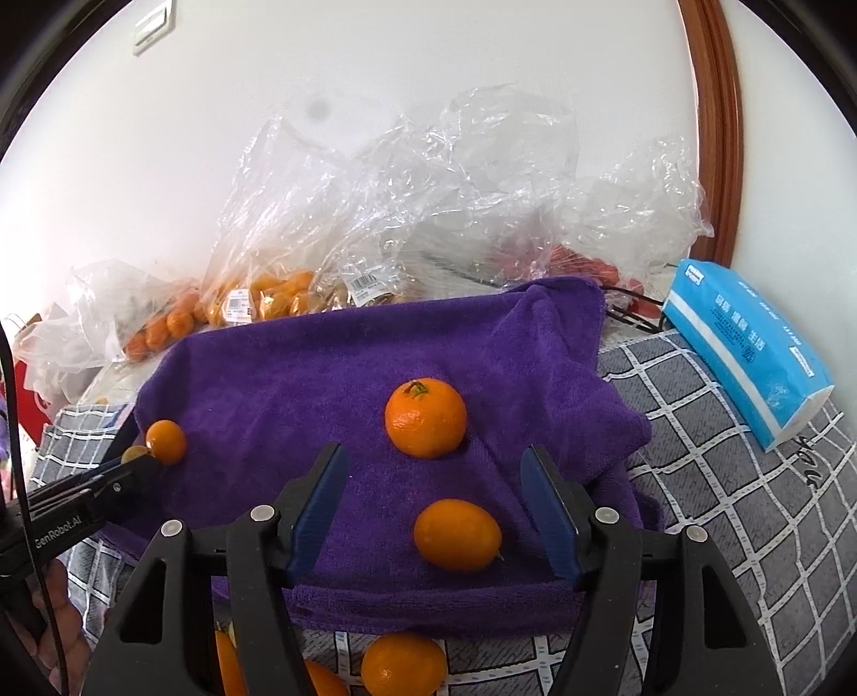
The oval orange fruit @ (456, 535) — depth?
11.4 cm
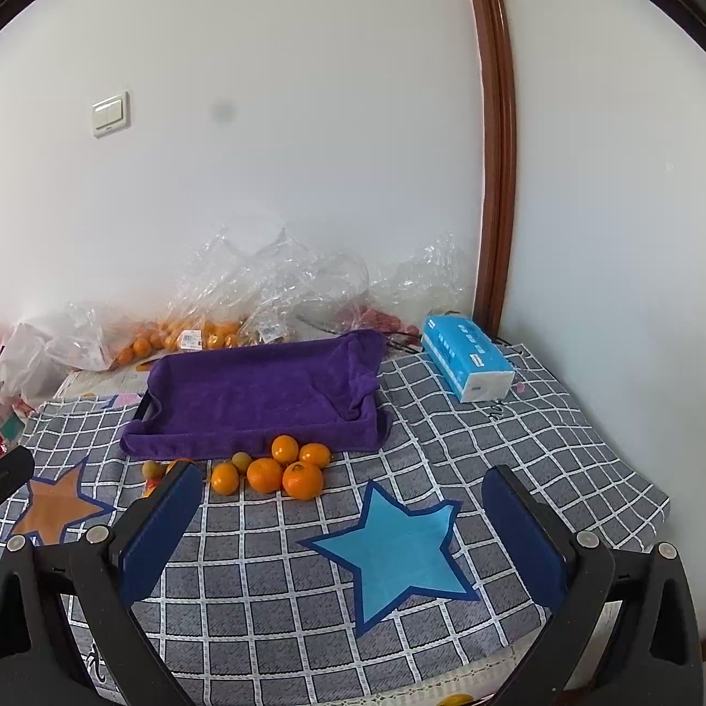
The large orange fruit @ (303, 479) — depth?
33.1 cm
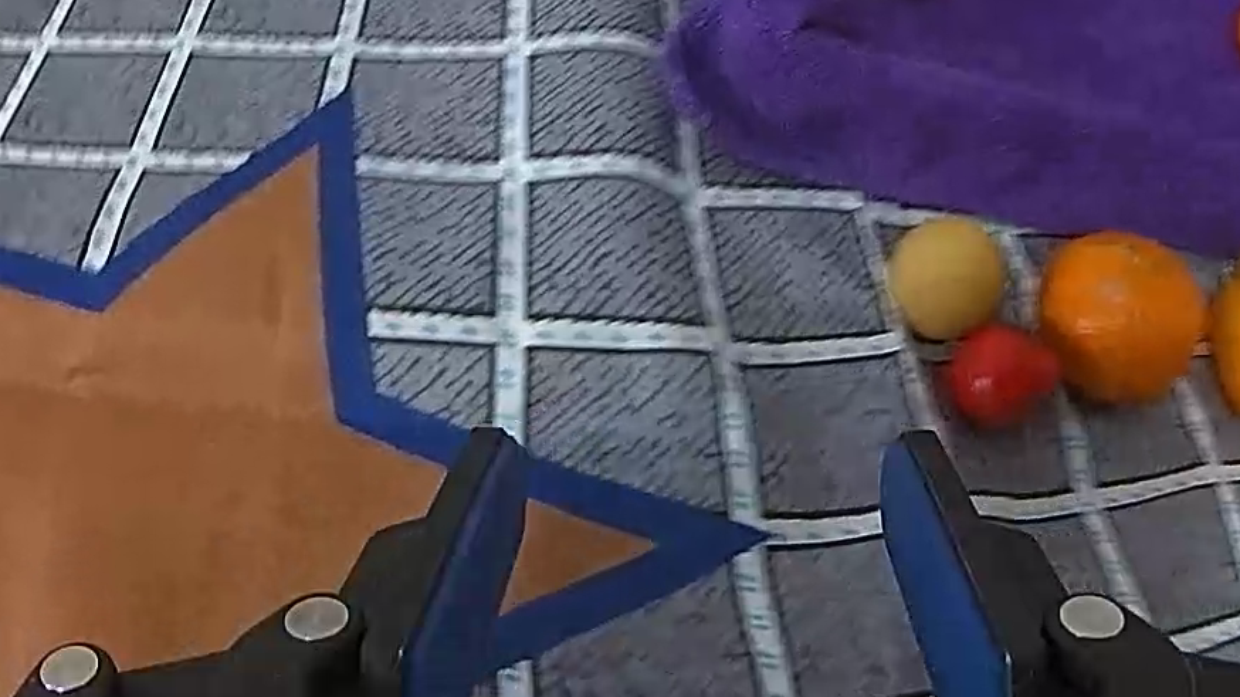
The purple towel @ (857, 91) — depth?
18.2 cm
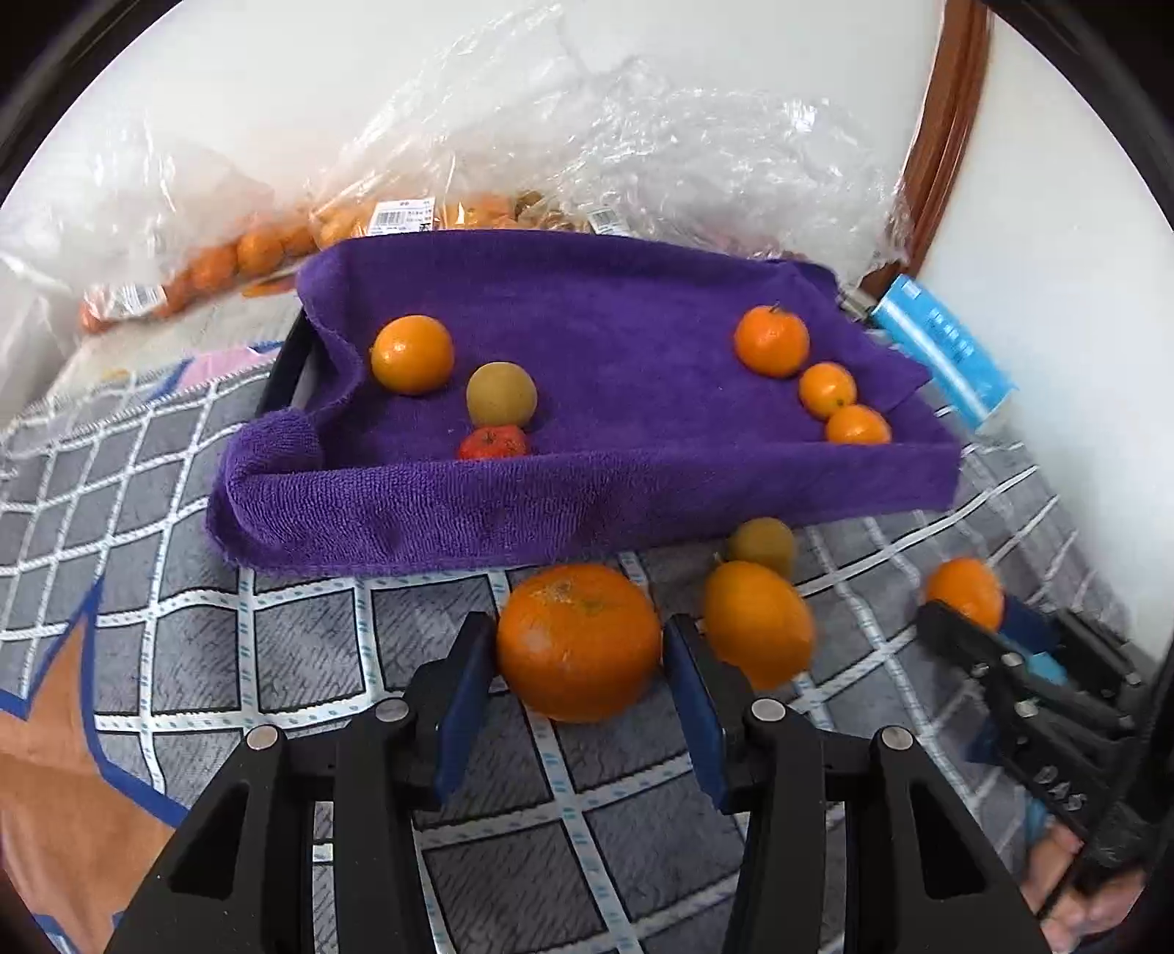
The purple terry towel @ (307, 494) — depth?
10.0 cm
